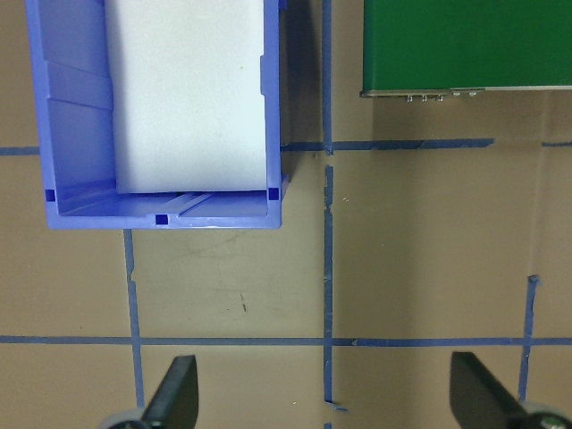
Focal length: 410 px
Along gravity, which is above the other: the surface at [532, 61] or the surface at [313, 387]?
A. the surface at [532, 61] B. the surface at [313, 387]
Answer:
A
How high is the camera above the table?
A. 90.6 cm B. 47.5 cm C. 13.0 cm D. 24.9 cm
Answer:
B
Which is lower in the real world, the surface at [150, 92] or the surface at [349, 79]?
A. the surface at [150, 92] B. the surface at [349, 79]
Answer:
B
